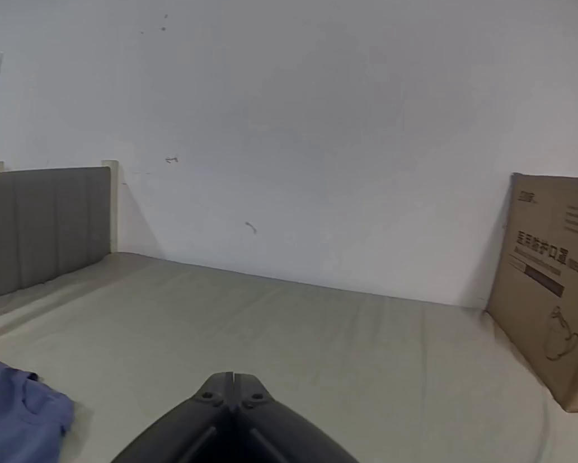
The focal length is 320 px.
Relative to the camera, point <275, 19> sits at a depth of 98.7 cm.
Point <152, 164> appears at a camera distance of 114.6 cm.
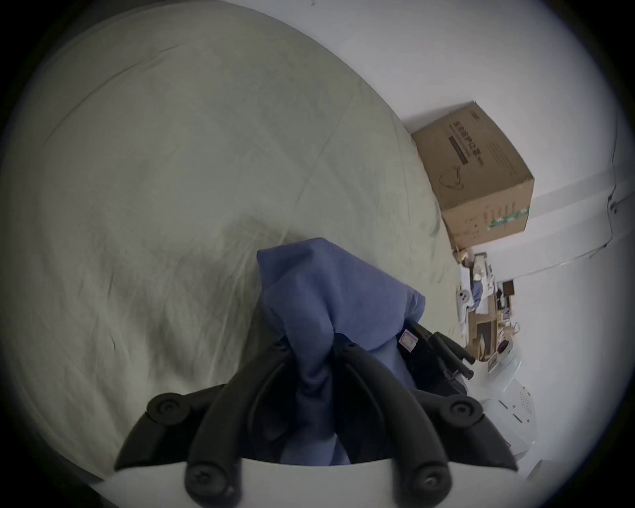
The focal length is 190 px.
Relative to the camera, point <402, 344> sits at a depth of 17.5 cm.
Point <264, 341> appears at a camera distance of 11.0 cm.
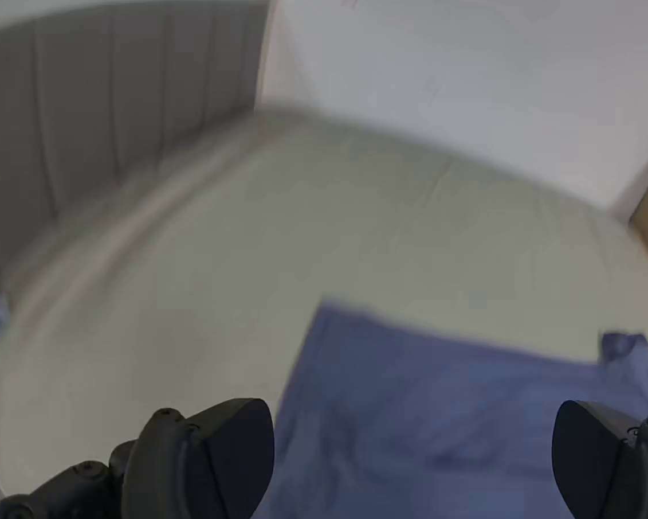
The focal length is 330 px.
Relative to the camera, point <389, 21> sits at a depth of 82.6 cm.
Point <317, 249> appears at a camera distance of 50.9 cm.
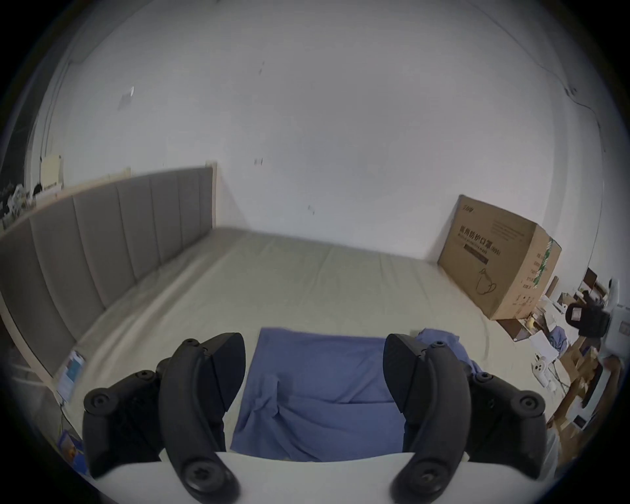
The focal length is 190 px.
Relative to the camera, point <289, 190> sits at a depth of 98.2 cm.
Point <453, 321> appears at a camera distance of 56.3 cm.
